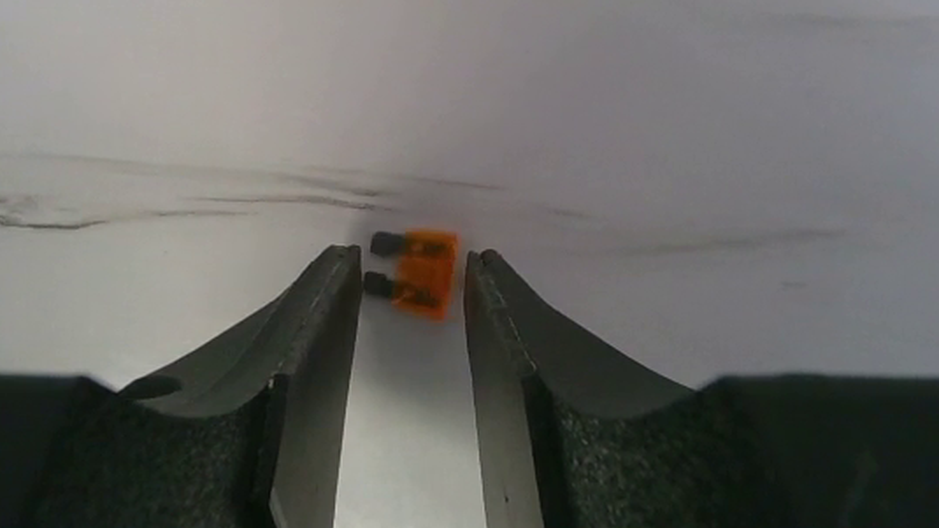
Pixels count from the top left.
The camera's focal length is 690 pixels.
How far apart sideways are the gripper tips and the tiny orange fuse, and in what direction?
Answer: 0.6cm to the right
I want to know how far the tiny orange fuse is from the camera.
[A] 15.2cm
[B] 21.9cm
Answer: [A]
